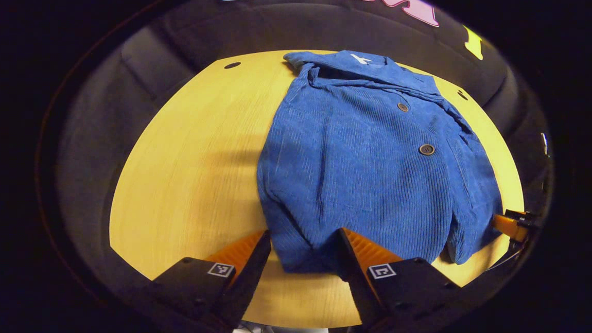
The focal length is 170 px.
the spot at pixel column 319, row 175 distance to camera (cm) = 17.1
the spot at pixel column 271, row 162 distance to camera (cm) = 18.0
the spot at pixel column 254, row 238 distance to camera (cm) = 12.0
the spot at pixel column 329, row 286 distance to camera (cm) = 11.3
